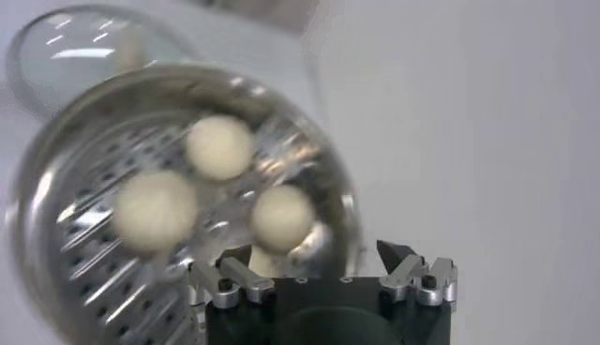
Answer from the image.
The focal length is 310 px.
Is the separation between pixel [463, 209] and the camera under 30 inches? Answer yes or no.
yes
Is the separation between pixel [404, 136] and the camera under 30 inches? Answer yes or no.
yes
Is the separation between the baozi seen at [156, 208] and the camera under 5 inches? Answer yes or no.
no
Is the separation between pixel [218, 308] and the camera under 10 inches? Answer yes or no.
yes
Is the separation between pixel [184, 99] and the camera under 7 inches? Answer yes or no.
no
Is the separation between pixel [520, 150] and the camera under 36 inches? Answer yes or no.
yes
